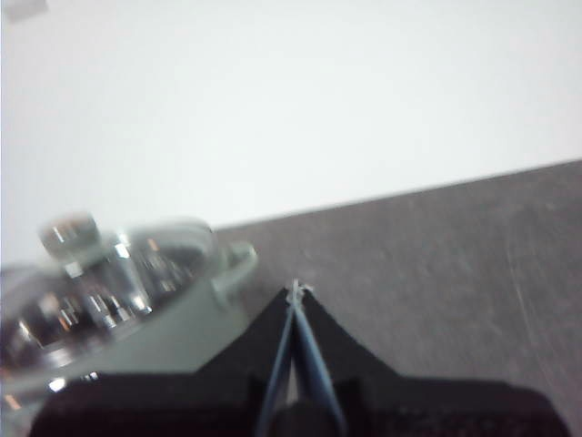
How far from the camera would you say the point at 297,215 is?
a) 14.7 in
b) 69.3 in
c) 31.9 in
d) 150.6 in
c)
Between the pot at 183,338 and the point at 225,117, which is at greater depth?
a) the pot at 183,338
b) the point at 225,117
b)
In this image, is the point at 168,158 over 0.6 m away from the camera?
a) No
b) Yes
b)
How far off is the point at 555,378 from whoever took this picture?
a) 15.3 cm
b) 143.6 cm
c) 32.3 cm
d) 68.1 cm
c)
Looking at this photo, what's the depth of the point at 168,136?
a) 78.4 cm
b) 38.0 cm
a)
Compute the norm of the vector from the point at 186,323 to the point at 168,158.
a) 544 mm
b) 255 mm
a)
